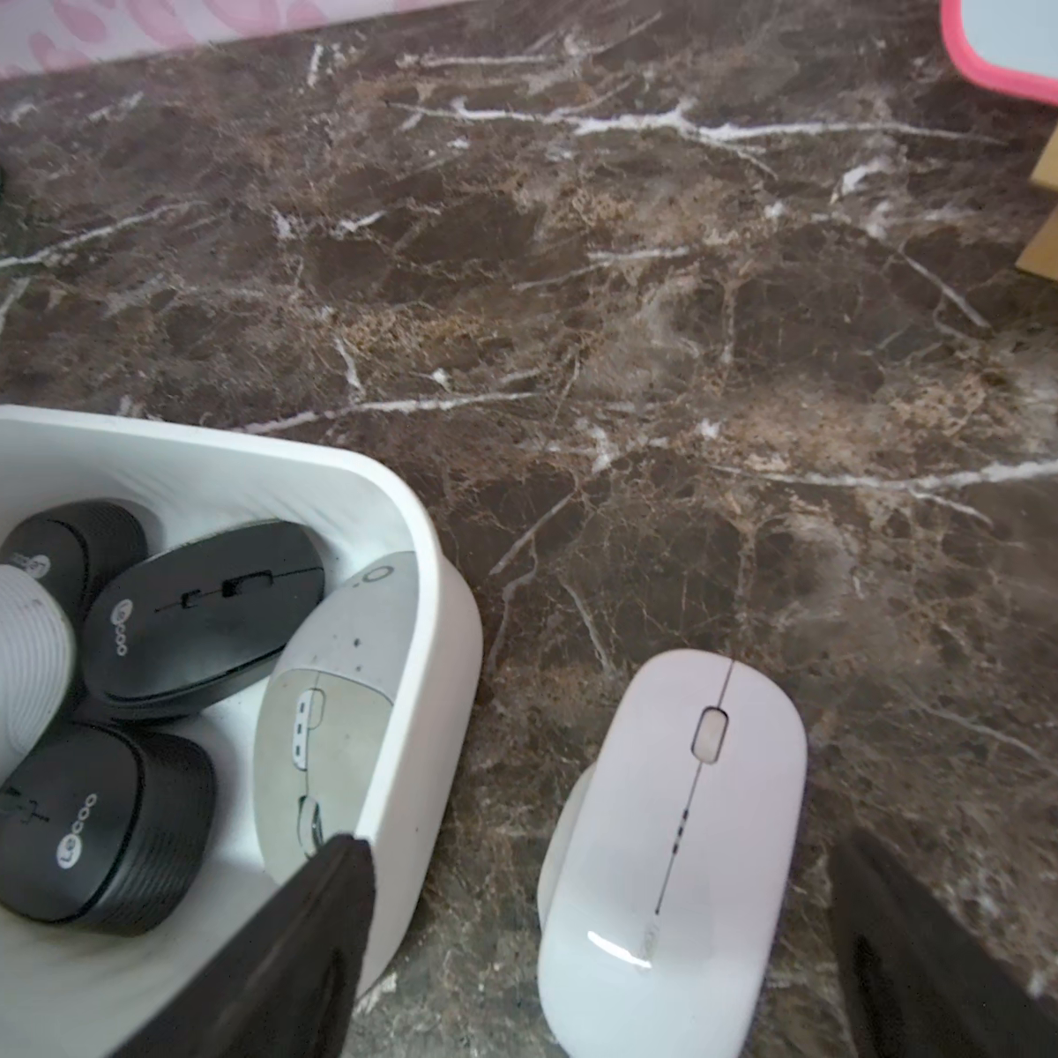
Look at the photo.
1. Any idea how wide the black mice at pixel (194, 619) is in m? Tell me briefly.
Looks like 0.057 m.
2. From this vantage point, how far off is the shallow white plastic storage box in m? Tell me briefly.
It's roughly 0.177 m from the lens.
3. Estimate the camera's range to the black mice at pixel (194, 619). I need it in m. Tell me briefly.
Its depth is about 0.216 m.
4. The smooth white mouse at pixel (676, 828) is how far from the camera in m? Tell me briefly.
Roughly 0.158 m.
